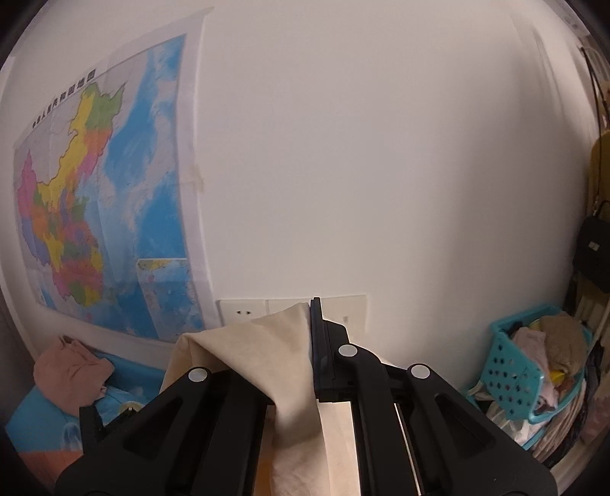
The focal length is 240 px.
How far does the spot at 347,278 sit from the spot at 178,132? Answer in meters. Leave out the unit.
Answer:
0.369
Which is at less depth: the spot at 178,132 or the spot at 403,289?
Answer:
spot at 178,132
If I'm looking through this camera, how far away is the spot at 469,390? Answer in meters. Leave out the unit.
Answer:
0.450
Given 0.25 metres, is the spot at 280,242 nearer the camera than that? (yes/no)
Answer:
no
